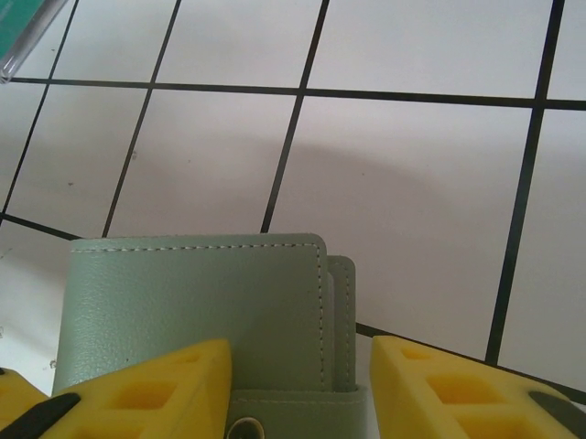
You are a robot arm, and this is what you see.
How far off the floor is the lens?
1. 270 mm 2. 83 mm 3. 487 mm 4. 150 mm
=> 4
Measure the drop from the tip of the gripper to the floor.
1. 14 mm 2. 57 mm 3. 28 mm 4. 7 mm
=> 2
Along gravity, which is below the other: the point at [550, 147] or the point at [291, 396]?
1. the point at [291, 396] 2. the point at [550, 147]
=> 2
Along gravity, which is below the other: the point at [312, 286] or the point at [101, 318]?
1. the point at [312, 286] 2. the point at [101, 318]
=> 1
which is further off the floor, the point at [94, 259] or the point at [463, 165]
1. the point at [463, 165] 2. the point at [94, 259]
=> 2
